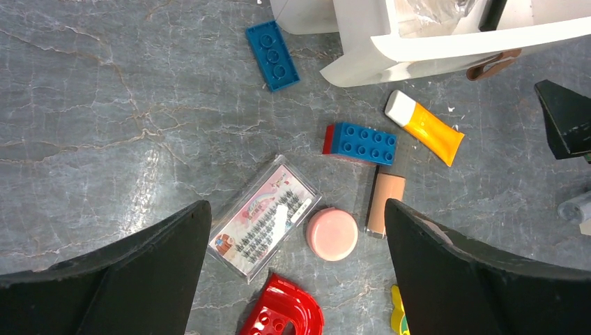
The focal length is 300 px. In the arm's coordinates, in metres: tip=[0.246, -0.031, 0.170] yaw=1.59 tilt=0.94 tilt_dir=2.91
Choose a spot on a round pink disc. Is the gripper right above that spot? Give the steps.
Round pink disc: at (331, 233)
Spot straight below the gripper: (246, 190)
Error right in the image ≈ 0.087 m
Error up in the image ≈ -0.047 m
Image right, in the arm's axes = (cos(yaw), sin(yaw)) = (cos(1.59), sin(1.59)) = (-0.019, 1.000)
Image up, in the arm's axes = (-sin(yaw), cos(yaw)) = (-1.000, -0.019)
Move = error right × image right + error up × image up = 0.087 × (-0.019, 1.000) + (-0.047) × (-1.000, -0.019) = (0.045, 0.088) m
Goal = tip + move = (0.246, -0.031) + (0.045, 0.088) = (0.291, 0.057) m
Distance to move = √(0.045² + 0.088²) = 0.099 m
Lined up (within 0.02 m)? 0.099 ≥ 0.02, so no
